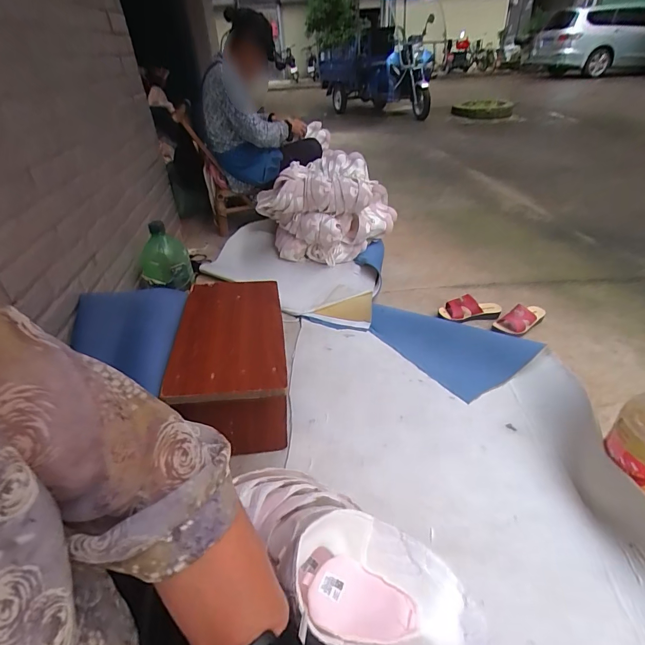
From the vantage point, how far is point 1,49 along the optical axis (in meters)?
0.785

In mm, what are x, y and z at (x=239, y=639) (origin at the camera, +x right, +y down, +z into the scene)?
(-50, 189, 234)

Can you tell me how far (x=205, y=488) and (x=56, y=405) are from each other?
0.103m

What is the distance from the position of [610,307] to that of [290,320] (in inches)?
46.96

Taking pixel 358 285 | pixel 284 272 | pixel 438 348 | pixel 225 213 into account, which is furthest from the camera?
pixel 225 213

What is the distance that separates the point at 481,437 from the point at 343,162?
1230 millimetres

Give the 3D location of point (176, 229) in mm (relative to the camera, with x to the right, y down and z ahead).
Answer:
(-672, -426, 1802)

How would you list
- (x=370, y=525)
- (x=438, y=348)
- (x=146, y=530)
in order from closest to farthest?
(x=146, y=530) → (x=370, y=525) → (x=438, y=348)

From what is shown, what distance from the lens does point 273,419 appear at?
34.79 inches

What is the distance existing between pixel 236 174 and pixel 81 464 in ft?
5.942

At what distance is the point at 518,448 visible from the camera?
0.935 meters

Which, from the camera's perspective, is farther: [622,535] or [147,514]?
[622,535]

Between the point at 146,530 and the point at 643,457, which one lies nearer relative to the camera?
the point at 146,530

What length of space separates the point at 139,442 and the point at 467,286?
4.874ft

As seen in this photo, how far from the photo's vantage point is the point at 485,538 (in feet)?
2.523

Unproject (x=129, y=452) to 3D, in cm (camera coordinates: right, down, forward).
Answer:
(-11.5, 7.7, 23.3)

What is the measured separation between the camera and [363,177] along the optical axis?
1.614 meters

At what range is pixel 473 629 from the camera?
41.7 cm

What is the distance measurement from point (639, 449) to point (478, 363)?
0.493 meters

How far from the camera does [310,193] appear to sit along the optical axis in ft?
4.913

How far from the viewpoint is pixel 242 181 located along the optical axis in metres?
1.787

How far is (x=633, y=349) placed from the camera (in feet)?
4.009

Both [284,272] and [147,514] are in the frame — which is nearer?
[147,514]
